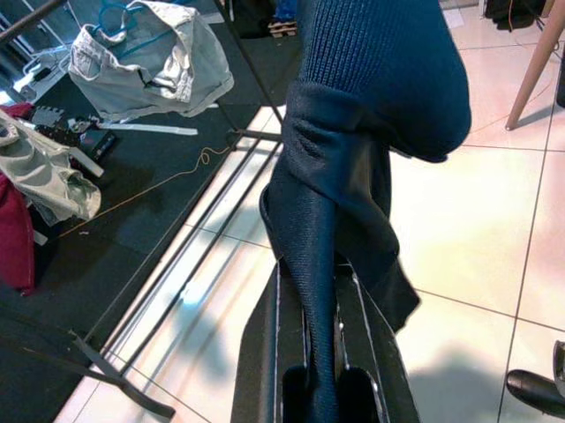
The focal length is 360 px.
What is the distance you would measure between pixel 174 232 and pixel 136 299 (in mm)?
267

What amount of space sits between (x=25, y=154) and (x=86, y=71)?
261mm

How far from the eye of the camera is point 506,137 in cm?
110.6

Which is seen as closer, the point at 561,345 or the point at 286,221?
the point at 286,221

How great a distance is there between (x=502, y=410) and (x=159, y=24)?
1.122m

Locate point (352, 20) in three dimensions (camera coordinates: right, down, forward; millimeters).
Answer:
(17, -46, 88)

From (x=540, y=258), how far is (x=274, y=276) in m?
1.035

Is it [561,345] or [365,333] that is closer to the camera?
[365,333]

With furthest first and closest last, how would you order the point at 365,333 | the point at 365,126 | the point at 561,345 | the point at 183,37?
the point at 183,37 > the point at 561,345 > the point at 365,126 > the point at 365,333

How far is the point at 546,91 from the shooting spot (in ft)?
3.801

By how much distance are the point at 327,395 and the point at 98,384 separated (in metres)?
1.261

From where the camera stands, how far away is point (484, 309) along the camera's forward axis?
861mm

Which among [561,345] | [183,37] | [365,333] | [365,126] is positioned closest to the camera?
[365,333]

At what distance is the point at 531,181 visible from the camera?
1004 millimetres

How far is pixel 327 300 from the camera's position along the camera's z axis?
0.076 metres

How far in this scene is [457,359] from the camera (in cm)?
81.6

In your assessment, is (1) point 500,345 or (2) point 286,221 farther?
(1) point 500,345

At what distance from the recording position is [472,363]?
80.2cm

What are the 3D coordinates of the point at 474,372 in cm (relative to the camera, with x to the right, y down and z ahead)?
(42.9, 37.2, 79.3)

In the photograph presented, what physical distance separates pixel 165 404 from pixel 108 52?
2.947 feet

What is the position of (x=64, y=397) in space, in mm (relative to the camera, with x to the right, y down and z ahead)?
(-677, 585, 1086)

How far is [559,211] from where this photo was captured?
3.061ft

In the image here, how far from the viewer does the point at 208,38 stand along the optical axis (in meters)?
0.817
